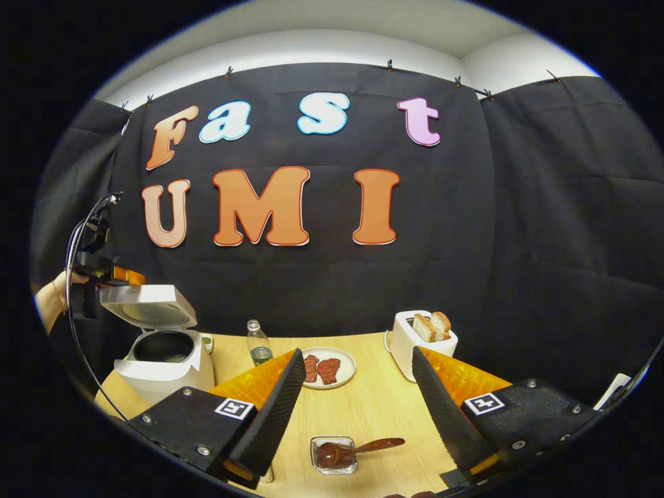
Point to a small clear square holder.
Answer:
(345, 470)

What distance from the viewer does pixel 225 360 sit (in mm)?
580

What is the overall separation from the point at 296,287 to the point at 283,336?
0.257 meters

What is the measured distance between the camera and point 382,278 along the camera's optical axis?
0.816 meters

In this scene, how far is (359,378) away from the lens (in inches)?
19.91

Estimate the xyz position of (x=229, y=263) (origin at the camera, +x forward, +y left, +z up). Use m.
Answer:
(0.765, 0.382, -0.057)

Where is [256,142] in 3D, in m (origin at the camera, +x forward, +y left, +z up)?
(0.688, 0.284, 0.435)

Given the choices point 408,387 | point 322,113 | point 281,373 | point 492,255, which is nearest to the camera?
point 281,373

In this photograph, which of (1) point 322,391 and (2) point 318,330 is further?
(2) point 318,330

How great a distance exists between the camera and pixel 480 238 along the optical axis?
31.70 inches

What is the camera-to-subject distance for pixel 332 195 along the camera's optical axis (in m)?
0.747

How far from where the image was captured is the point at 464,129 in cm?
71.3

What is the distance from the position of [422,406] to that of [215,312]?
827 mm

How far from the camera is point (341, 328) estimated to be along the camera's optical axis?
84.5 centimetres

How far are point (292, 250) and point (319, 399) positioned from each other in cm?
54.6

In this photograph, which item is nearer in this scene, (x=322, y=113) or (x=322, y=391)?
(x=322, y=391)

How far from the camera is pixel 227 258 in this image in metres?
0.761

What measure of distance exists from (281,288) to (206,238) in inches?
14.26
